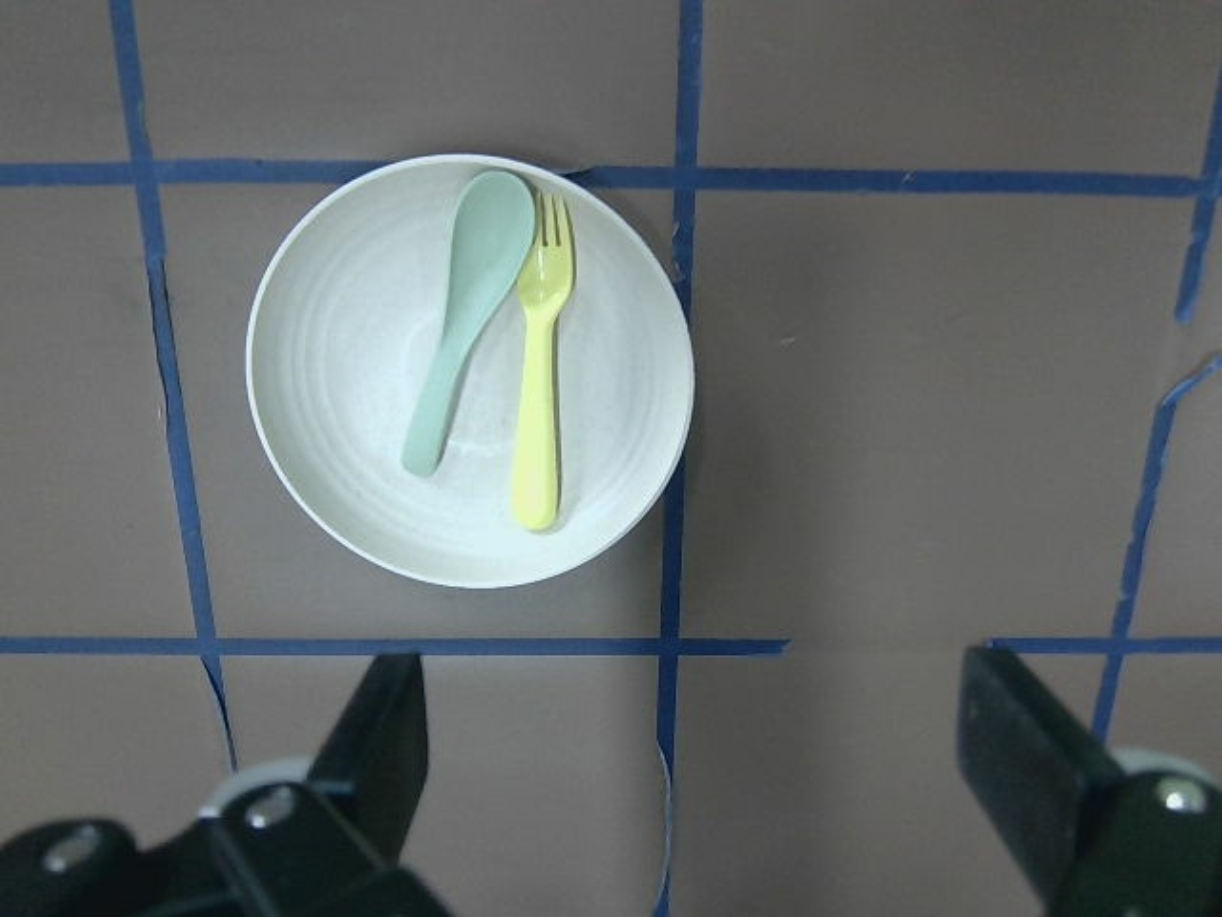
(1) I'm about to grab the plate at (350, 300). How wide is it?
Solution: 19.9 cm.
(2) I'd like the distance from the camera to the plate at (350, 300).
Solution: 40.9 cm.
